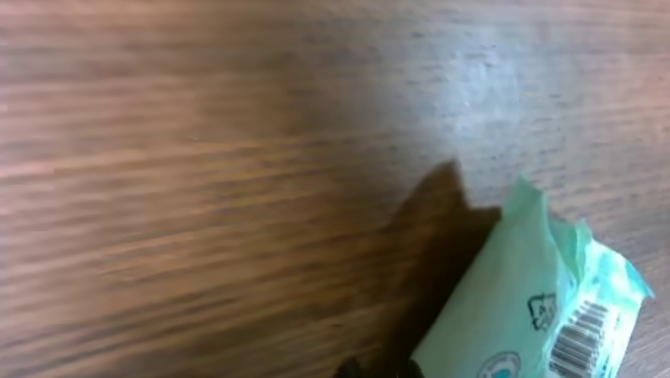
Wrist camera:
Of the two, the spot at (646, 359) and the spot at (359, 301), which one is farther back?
the spot at (646, 359)

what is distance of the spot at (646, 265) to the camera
6.3 inches

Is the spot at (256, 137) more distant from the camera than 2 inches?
yes

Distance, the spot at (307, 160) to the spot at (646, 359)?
6.9 inches

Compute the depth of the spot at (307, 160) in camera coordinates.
3.8 inches

